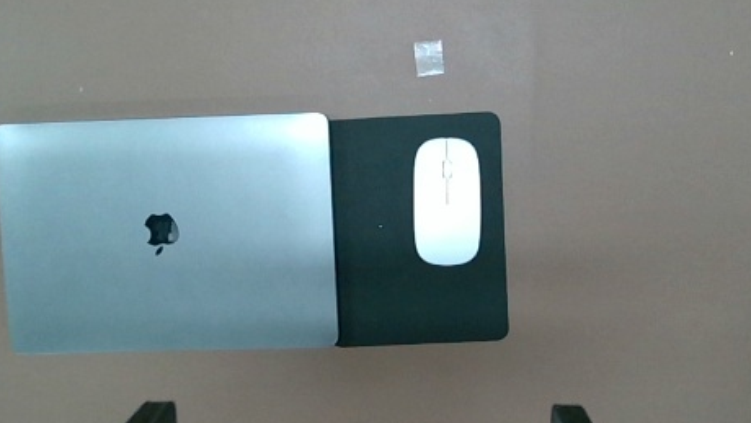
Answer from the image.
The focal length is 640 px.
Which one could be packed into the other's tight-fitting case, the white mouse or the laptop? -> The white mouse
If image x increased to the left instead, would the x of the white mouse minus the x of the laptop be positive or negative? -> Negative
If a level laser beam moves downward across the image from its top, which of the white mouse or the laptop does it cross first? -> The white mouse
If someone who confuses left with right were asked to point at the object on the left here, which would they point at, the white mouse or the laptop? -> The white mouse
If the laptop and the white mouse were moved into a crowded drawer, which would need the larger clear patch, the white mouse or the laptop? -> The laptop
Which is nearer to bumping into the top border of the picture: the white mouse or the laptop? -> The white mouse
